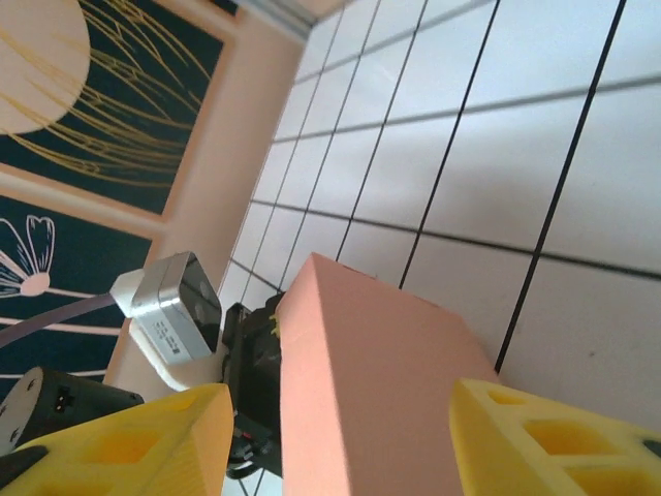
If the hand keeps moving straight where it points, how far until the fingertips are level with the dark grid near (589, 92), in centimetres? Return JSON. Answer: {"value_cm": 18.5}
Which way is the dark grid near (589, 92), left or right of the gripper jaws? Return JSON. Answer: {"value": "right"}
